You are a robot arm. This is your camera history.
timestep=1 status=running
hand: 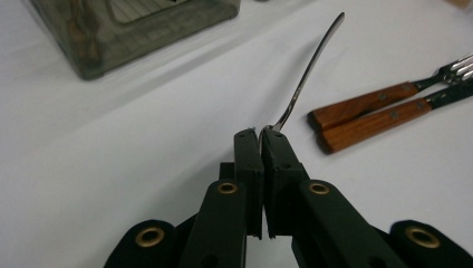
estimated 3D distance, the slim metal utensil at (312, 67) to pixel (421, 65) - 108 millimetres.
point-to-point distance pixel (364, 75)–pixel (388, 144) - 68 millimetres.
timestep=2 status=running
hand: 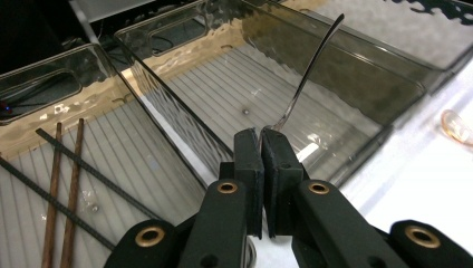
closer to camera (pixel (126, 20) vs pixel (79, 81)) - Pixel (79, 81).
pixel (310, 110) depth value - 278 millimetres.
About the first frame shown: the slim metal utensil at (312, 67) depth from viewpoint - 205 millimetres.
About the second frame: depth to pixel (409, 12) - 316 millimetres.
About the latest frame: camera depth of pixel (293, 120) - 269 millimetres.
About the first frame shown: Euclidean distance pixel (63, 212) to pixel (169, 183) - 56 millimetres.
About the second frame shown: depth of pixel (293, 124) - 266 millimetres.
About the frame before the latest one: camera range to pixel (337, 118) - 166 millimetres.
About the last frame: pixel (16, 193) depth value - 227 millimetres.
